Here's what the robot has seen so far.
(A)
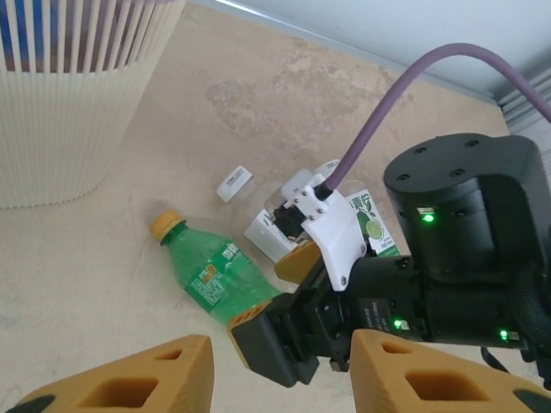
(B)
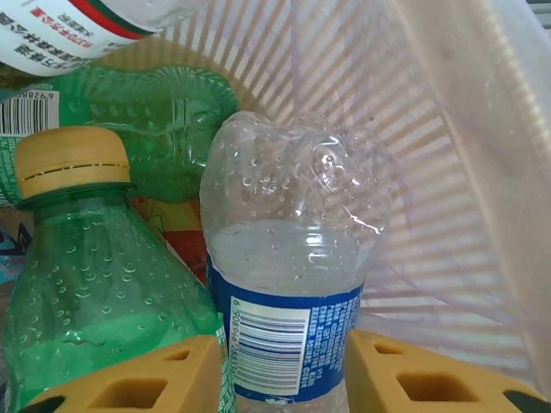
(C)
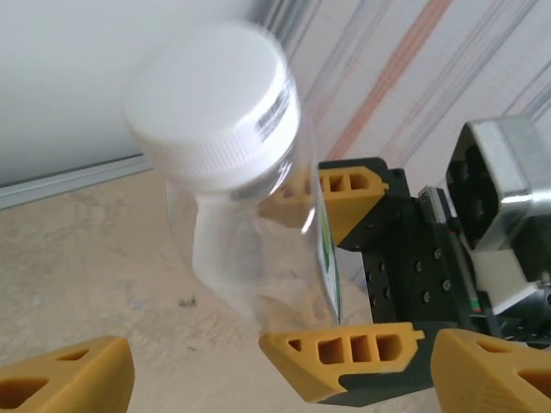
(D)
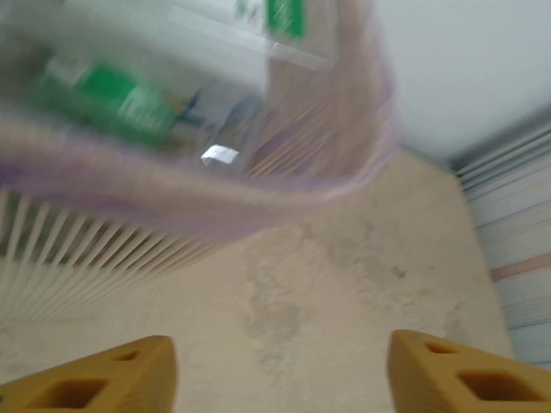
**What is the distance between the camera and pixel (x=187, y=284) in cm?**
41.3

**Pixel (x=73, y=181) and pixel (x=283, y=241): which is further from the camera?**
pixel (x=283, y=241)

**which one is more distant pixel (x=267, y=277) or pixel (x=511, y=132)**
pixel (x=511, y=132)

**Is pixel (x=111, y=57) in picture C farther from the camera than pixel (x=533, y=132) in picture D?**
no

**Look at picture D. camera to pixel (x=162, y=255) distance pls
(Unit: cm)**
17.0

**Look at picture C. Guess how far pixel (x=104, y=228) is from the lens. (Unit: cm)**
60.9

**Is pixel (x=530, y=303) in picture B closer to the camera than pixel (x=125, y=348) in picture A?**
yes

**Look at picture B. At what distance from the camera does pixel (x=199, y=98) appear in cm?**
13.9

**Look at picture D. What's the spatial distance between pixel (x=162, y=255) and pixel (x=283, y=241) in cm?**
35.6

